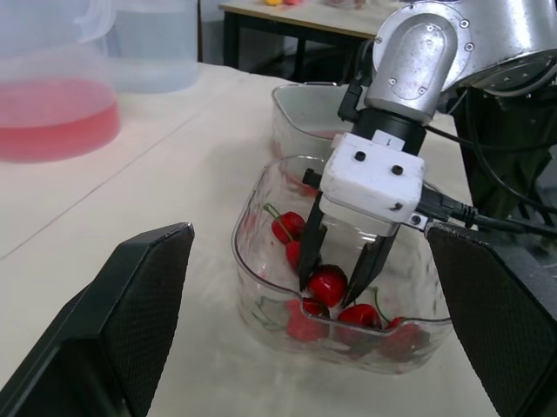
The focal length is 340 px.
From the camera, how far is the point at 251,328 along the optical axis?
24.2 cm

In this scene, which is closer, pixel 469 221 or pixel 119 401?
pixel 119 401

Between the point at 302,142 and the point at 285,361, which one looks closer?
the point at 285,361

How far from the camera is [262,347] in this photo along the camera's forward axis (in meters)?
0.234

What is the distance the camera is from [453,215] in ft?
0.671

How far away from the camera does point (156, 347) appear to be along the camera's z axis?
7.2cm

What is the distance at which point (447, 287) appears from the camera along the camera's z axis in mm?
89

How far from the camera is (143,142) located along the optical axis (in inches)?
17.38

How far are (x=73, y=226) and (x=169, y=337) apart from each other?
0.283m

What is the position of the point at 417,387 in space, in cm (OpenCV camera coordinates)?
(8.9, 11.6, 22.2)

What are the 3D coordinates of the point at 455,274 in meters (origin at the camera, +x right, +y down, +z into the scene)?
(0.043, 0.016, 0.085)

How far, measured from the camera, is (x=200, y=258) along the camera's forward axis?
0.286 metres

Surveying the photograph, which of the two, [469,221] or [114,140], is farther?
[114,140]

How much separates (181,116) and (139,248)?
473mm

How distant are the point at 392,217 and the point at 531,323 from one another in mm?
102

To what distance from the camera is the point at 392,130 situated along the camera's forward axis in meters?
0.202

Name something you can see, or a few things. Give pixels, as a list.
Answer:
- clear bowl (249, 252)

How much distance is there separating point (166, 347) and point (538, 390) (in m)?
0.074
